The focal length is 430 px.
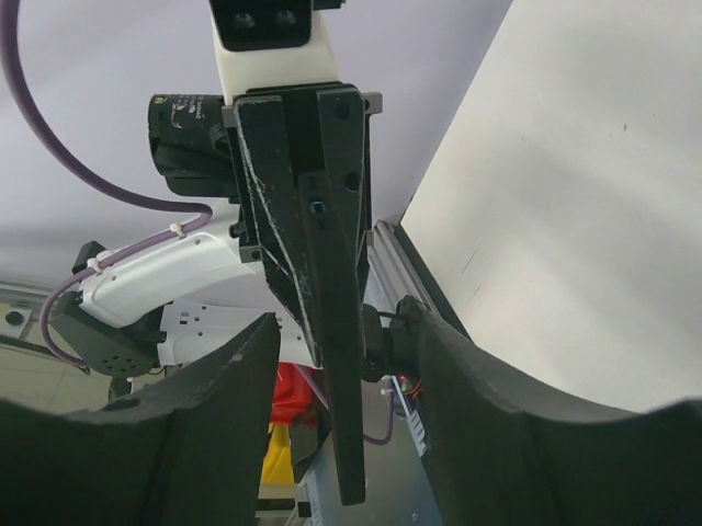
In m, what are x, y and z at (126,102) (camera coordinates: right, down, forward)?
(-0.321, -0.237, 0.604)

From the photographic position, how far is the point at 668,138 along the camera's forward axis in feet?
1.126

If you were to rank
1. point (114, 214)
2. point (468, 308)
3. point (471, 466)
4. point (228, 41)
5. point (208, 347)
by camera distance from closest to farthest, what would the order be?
point (471, 466) < point (228, 41) < point (208, 347) < point (468, 308) < point (114, 214)

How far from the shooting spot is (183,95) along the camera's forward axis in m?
0.281

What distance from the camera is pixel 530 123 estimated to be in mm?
493

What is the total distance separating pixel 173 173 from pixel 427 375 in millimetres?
241

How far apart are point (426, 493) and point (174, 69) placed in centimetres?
65.5

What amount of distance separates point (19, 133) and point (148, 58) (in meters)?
0.218

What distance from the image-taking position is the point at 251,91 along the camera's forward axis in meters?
0.204

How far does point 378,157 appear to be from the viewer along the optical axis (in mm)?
748

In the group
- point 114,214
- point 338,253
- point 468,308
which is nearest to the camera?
point 338,253

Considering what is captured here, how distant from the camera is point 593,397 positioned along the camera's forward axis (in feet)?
1.171

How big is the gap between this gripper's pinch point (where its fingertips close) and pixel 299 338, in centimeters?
35.5

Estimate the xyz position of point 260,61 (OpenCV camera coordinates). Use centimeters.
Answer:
(-4.3, -9.8, 20.1)

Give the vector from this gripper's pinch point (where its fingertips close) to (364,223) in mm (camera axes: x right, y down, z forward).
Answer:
(8, -43, 88)

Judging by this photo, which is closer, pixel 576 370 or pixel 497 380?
pixel 497 380

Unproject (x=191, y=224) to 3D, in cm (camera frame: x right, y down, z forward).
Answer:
(-13.7, -3.8, 36.4)

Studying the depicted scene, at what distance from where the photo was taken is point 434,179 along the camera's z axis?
2.174ft

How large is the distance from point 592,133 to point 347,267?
0.387m

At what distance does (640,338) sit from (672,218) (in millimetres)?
96

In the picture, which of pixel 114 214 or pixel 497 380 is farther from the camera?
pixel 114 214

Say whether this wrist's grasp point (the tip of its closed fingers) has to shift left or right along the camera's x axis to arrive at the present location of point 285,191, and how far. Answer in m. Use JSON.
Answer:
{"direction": "left", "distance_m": 0.029}

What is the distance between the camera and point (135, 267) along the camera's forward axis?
14.60 inches

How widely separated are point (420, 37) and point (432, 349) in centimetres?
65.7

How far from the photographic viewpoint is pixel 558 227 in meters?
0.426

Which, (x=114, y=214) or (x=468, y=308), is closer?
(x=468, y=308)

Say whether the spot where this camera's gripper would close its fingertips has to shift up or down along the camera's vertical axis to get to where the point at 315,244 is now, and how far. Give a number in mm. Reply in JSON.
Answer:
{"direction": "up", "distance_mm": 25}
